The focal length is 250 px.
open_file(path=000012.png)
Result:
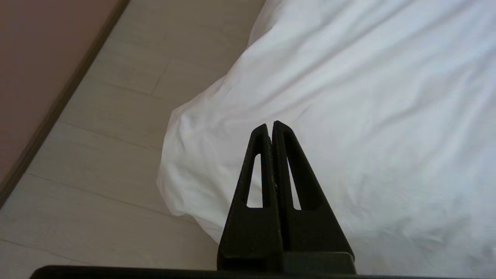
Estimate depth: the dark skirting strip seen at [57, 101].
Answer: 0.906 metres.
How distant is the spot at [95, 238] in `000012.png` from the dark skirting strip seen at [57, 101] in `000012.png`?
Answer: 0.509 metres.
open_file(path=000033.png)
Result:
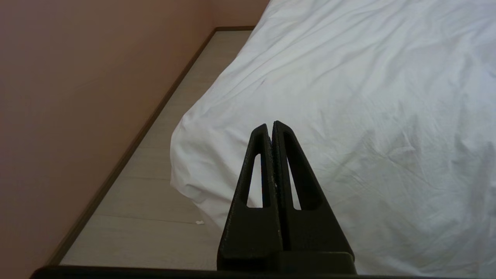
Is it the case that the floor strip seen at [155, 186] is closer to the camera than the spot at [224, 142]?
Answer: No.
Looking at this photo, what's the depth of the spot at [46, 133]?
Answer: 0.857 metres.
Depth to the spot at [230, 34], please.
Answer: 2.650 metres.
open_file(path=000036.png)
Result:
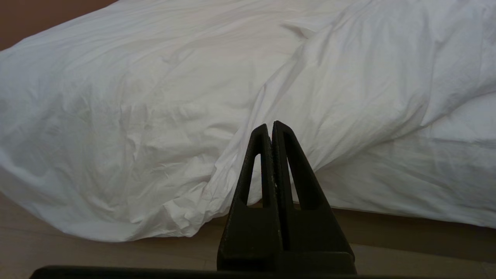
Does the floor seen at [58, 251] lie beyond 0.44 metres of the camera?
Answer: Yes.
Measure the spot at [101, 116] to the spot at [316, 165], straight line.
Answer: 0.469 metres.
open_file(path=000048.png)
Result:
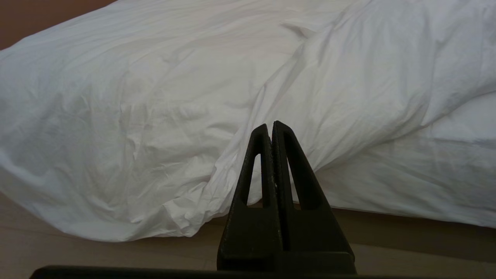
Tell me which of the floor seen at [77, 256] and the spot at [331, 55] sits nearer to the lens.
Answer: The spot at [331, 55].
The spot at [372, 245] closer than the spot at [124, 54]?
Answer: No.
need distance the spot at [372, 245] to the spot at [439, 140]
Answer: 0.509 metres.
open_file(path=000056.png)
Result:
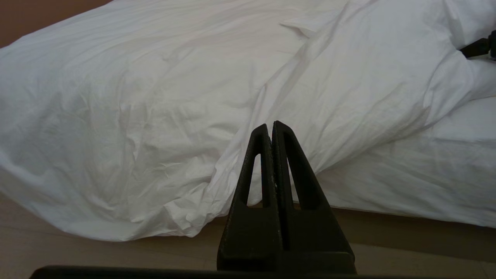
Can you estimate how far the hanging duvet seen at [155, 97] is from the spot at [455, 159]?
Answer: 0.604 metres.
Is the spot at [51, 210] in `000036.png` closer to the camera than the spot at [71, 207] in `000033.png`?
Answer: Yes.
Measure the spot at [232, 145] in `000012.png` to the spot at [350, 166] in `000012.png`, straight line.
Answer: 0.165 metres.
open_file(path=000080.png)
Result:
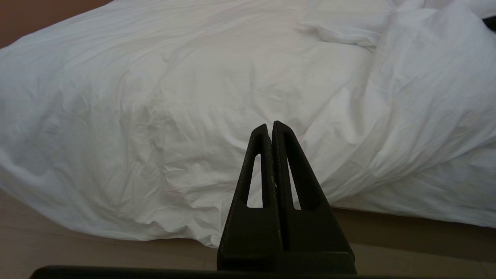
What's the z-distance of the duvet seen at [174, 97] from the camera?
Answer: 0.516 metres.
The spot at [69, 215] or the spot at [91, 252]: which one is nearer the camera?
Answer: The spot at [69, 215].
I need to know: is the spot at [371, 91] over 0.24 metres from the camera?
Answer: Yes.
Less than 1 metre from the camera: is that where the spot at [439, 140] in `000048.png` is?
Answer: Yes.
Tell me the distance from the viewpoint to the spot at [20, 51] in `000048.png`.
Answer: 0.632 metres.
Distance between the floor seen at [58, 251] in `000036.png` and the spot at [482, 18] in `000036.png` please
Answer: 1.305 metres.
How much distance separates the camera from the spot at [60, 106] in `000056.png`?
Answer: 0.559 metres.
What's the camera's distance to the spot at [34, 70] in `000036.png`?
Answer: 0.594 metres.
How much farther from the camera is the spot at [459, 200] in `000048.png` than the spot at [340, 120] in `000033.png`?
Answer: 0.084 metres.
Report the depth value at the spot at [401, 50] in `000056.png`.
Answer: 0.438 metres.
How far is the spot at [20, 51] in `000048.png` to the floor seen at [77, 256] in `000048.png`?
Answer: 0.663 metres.
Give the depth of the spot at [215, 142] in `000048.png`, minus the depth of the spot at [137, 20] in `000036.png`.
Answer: -0.302 metres.
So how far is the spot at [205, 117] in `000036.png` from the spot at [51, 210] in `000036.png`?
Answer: 0.541 metres.
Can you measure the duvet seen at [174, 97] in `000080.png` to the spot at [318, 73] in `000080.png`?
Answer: 0.294 metres.
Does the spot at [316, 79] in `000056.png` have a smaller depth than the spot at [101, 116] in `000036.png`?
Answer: Yes.
